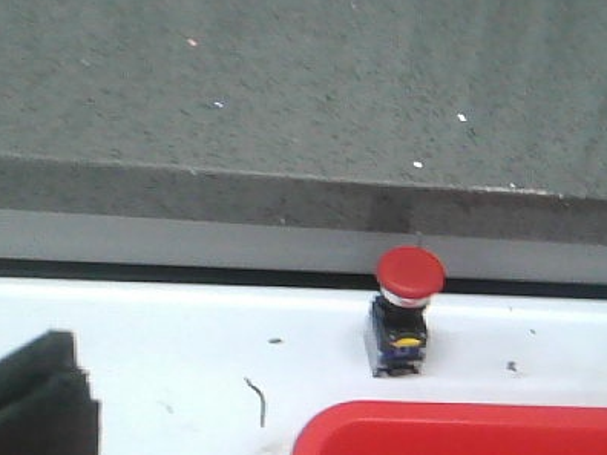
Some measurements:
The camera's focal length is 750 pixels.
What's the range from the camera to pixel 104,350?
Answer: 457 millimeters
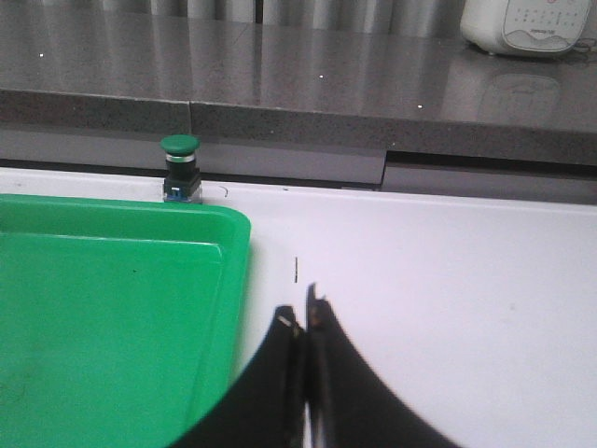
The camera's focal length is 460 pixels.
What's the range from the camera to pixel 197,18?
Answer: 1034 millimeters
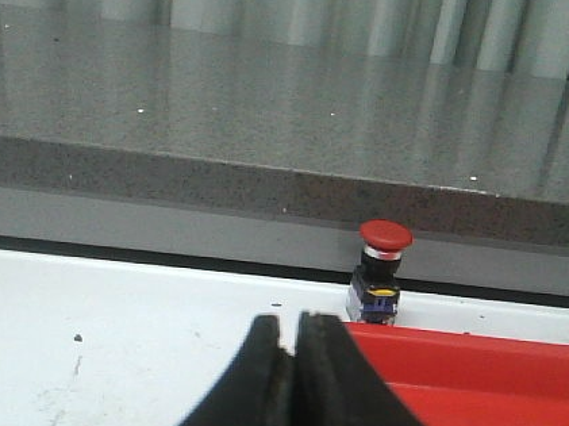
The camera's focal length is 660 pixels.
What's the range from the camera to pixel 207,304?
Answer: 502 millimeters
